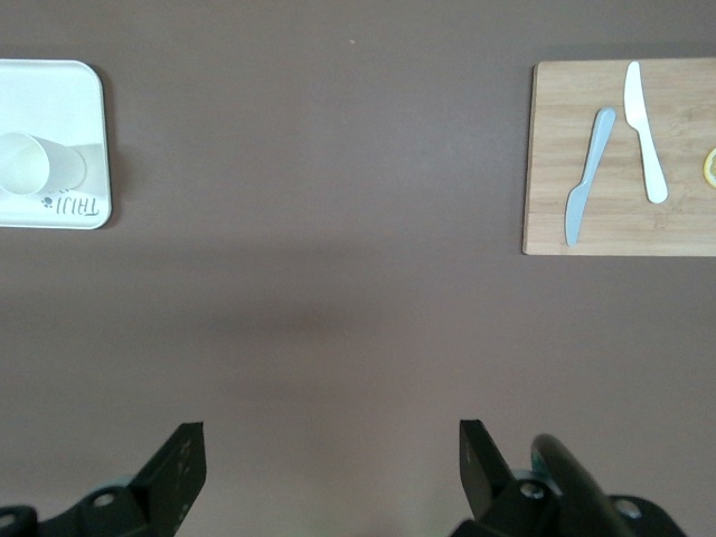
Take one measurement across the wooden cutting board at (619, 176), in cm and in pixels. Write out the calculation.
Real size ~ 23.9 cm
Edge pixels: (619, 60), (619, 254)
Size in the image = 254 - 60 = 194 px
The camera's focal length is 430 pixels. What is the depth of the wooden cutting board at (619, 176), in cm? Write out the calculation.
Depth = focal length * real size / size in the image = 430 * 23.9 / 194 = 53.0 cm
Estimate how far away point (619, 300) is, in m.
0.586
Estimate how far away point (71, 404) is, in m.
0.661
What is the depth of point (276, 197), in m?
0.587
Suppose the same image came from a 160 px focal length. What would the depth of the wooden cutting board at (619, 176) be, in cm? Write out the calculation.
Depth = focal length * real size / size in the image = 160 * 23.9 / 194 = 19.7 cm
